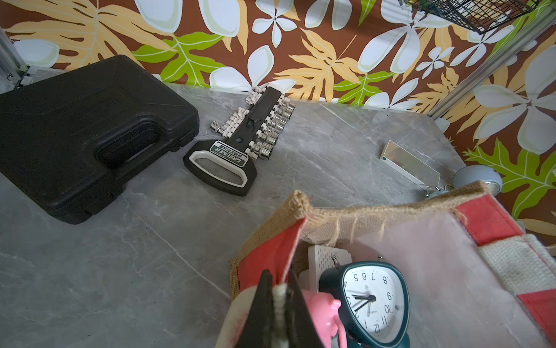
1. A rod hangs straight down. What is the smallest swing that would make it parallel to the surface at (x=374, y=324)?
Around 88°
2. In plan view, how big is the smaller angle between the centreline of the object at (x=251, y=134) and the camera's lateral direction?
Around 68°
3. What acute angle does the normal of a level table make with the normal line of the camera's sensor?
Around 36°
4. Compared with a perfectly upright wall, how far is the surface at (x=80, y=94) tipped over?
Around 89°
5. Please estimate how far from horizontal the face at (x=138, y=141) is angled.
Around 75°
